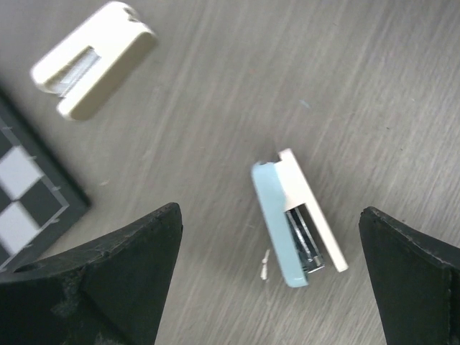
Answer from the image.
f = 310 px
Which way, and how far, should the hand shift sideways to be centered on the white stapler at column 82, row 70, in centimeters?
That's 16 cm to the left.
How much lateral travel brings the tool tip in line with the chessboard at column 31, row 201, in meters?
Best guess: 0.21 m to the left.
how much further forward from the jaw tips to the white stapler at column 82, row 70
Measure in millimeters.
I'd say 153 mm.
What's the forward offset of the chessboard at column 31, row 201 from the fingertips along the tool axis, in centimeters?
Looks like 8 cm.
